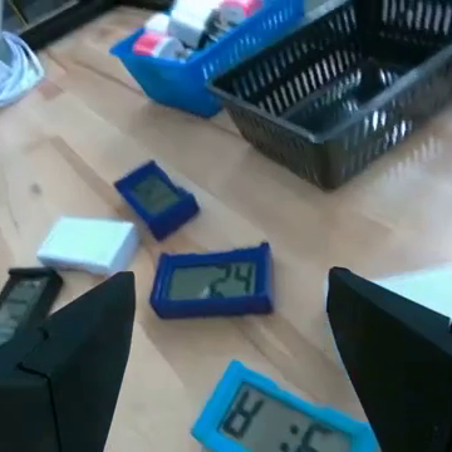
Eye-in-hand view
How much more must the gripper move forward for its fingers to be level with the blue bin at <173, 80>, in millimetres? 249
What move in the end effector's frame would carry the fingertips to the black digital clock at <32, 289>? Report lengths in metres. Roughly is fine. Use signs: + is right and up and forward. [-0.11, -0.07, 0.13]
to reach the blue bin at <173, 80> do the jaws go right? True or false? false
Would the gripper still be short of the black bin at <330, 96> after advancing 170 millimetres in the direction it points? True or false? true
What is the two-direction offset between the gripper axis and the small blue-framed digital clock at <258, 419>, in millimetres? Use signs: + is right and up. [11, -72]
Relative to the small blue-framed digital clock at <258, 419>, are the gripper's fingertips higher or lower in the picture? higher
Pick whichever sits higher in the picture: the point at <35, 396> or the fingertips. the fingertips
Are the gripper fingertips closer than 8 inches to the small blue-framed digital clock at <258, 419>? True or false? true
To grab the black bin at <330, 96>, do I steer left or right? right
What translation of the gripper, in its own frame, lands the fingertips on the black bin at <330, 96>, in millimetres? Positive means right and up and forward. [85, 38, 224]
